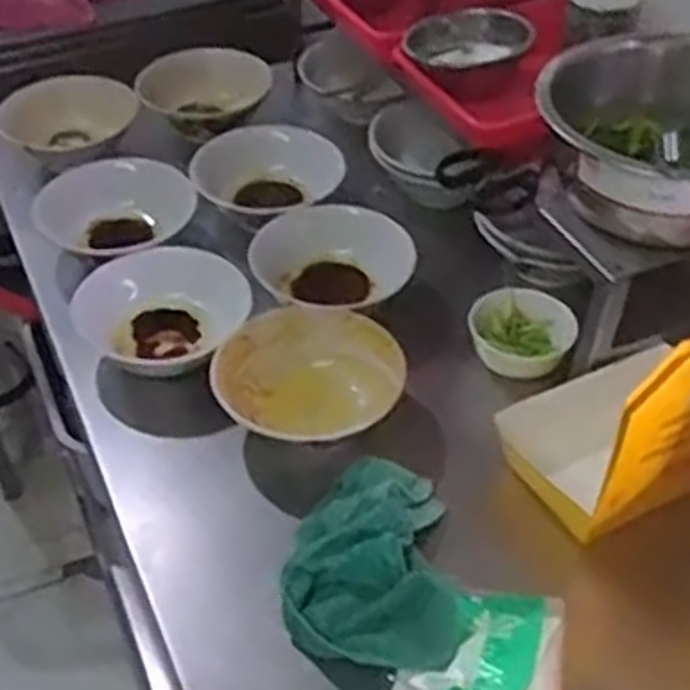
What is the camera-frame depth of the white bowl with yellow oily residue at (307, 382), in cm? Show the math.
Edge pixels: (208, 373), (406, 373)
Physical span across the line of sight ≈ 16.7 cm
Apparent span = 406 - 208 = 198 px
Focal length ≈ 1020 px
Distance from the camera = focal length × physical span / apparent span = 1020 × 16.7 / 198 = 86.0 cm
